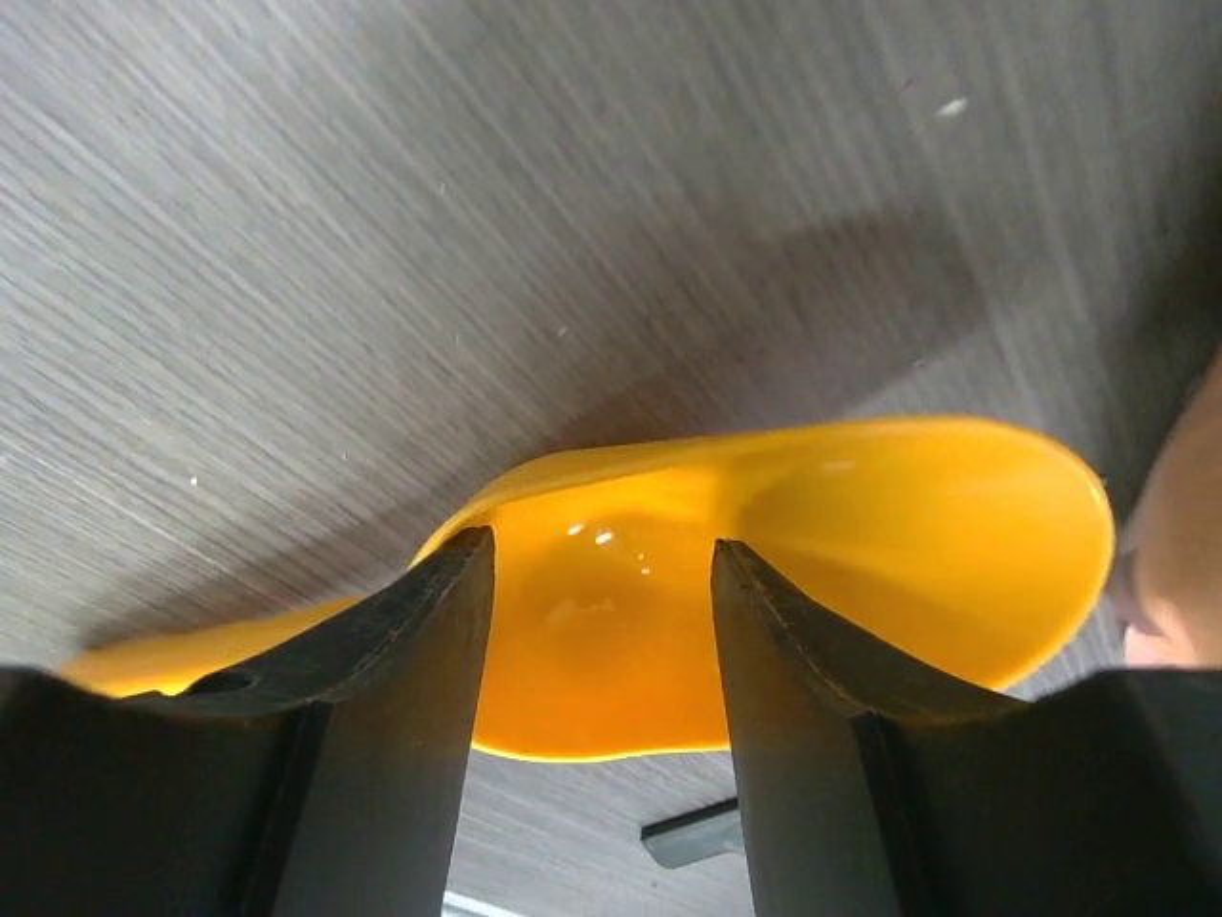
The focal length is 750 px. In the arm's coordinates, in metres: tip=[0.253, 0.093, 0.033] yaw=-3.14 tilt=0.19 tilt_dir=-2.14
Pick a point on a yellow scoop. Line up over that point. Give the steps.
Yellow scoop: at (951, 533)
Going straight down, the gripper lands at: (594, 501)
Error right in the image ≈ 0.065 m
Error up in the image ≈ 0.010 m (measured parallel to the ground, though from here the point appears below the landing spot)
Image right, in the arm's axes = (cos(yaw), sin(yaw)) = (cos(-3.14), sin(-3.14)) = (-1.000, -0.002)
Image up, in the arm's axes = (-sin(yaw), cos(yaw)) = (0.002, -1.000)
Move = error right × image right + error up × image up = 0.065 × (-1.000, -0.002) + 0.010 × (0.002, -1.000) = (-0.065, -0.010) m
Target = tip + move = (0.253, 0.093) + (-0.065, -0.010) = (0.188, 0.083) m
Length of the move = √((-0.065)² + (-0.010)²) = 0.066 m
Lined up to begin with (within 0.02 m)? 0.066 ≥ 0.02, so no
